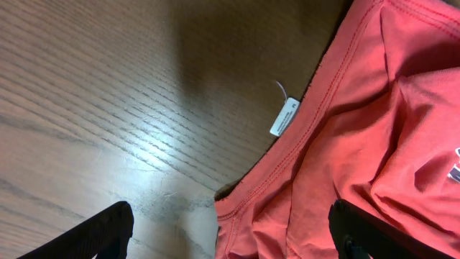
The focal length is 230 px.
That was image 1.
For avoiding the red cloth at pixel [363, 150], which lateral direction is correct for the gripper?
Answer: left
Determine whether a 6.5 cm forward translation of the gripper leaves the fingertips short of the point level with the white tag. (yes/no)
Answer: yes
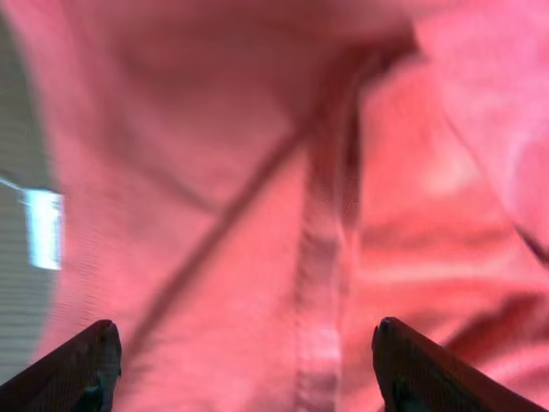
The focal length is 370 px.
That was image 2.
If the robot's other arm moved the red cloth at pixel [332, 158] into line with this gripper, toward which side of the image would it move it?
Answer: left
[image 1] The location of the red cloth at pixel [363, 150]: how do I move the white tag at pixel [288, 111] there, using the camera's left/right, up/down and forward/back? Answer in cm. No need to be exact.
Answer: 5 cm to the right / 3 cm down / 1 cm back
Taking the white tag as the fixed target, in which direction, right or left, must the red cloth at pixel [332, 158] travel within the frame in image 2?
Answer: left
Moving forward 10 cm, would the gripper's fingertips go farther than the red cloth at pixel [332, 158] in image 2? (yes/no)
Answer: yes
